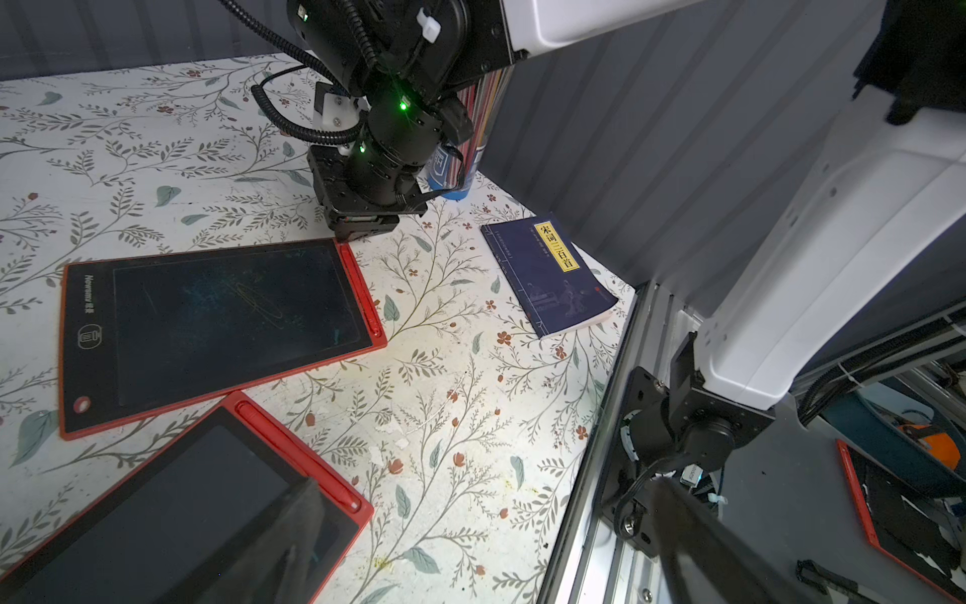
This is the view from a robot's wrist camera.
Would a move to the left bring the gripper in line with the red-framed tablet at (182, 328)? True or false? Answer: True.
Tell me the sideways offset of the stylus at (266, 429) relative to the end effector. [cm] Answer: 16.7 centimeters left.
Please say whether the blue book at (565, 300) lies to the right of the robot's hand. True or false? Answer: True.
By how much should the gripper move forward to bring its tips level with the red-framed tablet at (182, 328)? [cm] Answer: About 18.1 centimeters.
